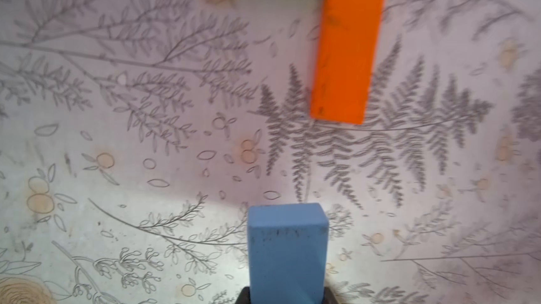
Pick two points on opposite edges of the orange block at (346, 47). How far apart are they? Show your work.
True span ≈ 2.9 cm
Edges: (319, 44), (374, 52)
Apparent span = √((374 - 319)² + (52 - 44)²) = 56 px
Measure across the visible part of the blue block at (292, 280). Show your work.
True span ≈ 2.7 cm
Edges: (250, 280), (323, 280)
Apparent span = 323 - 250 = 73 px
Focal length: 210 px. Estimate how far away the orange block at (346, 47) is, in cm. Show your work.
Distance = focal length × true span / apparent span = 210 × 2.9 / 56 = 10.9 cm
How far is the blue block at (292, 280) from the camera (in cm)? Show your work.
Distance = focal length × true span / apparent span = 210 × 2.7 / 73 = 7.8 cm
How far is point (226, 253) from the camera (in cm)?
13.5
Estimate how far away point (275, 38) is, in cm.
11.3
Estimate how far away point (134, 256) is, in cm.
12.7
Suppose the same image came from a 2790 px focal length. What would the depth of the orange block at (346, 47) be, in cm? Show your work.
Distance = focal length × true span / apparent span = 2790 × 2.9 / 56 = 144.5 cm
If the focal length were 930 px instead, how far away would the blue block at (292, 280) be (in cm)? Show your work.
Distance = focal length × true span / apparent span = 930 × 2.7 / 73 = 34.4 cm
